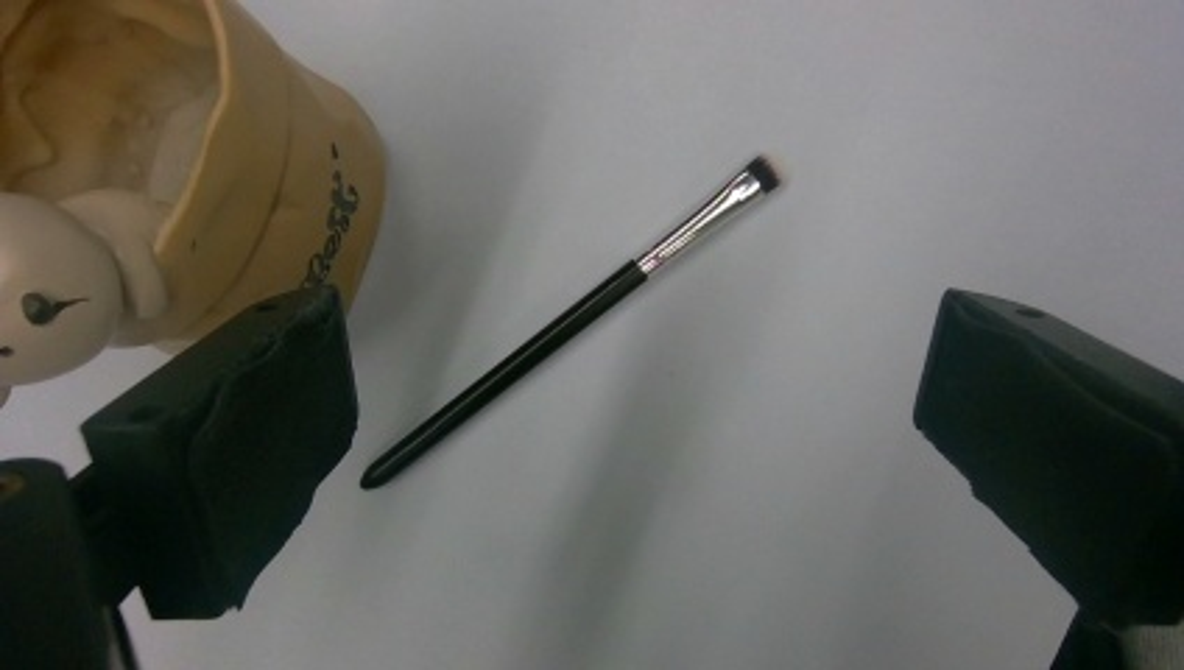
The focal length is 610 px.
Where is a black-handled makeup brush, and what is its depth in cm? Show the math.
Pixel: (758, 180)
Edge pixels: (363, 477), (773, 167)
Apparent size = √((773 - 363)² + (477 - 167)²) = 514 px
Physical size ≈ 14.9 cm
Distance from the camera = focal length · physical size / apparent size = 610 · 14.9 / 514 = 17.7 cm
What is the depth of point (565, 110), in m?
0.177
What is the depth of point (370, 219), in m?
0.166
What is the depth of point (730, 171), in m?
0.175
